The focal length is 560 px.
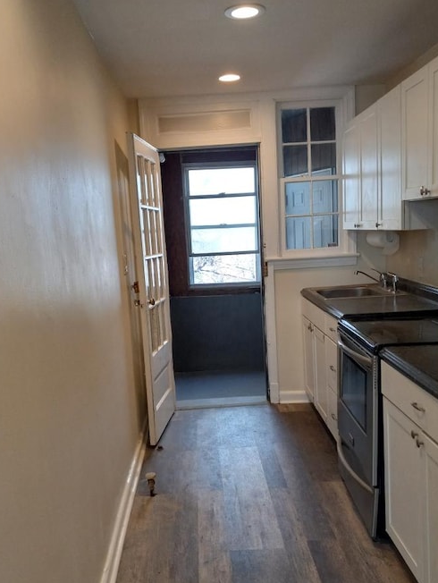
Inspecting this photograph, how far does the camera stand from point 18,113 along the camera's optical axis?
1540 millimetres

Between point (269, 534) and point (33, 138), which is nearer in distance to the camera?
point (33, 138)

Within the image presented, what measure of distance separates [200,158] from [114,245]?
9.68 ft

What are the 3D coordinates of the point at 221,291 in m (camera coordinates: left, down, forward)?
(-0.02, 0.01, 5.96)

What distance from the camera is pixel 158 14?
263 cm

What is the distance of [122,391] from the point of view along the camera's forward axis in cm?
311

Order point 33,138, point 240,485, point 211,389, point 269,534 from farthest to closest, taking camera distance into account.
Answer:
point 211,389
point 240,485
point 269,534
point 33,138

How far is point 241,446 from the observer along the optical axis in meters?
3.68

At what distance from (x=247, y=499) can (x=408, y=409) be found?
1252mm

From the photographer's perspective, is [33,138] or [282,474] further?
[282,474]

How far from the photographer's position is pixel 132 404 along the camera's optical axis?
3.48 m

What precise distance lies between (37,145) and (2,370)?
770mm

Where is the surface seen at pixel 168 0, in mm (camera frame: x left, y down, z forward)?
(218, -1254, 2484)

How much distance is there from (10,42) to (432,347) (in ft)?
6.15

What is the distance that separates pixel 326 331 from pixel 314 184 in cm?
139

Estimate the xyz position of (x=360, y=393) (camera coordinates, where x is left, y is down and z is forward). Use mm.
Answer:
(-673, 487, 2625)

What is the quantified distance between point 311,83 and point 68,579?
3.63 metres

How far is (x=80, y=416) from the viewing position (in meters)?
2.01

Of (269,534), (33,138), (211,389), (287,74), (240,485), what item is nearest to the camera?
(33,138)

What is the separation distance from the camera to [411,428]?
6.59 feet

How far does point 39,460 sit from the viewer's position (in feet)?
4.84

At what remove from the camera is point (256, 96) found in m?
4.30
